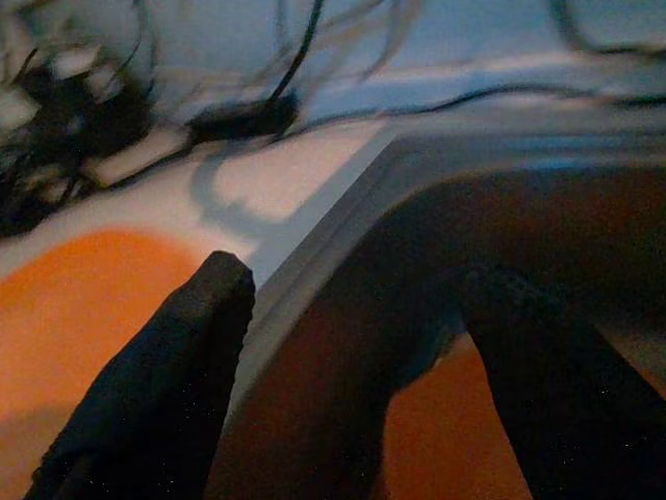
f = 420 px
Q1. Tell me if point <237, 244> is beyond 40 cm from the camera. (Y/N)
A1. N

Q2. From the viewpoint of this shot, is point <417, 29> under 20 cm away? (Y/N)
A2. N

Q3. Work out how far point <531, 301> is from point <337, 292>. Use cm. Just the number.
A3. 18.5

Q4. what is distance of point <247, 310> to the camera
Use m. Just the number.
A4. 0.093

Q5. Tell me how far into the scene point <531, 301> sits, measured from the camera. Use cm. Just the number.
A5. 7.9

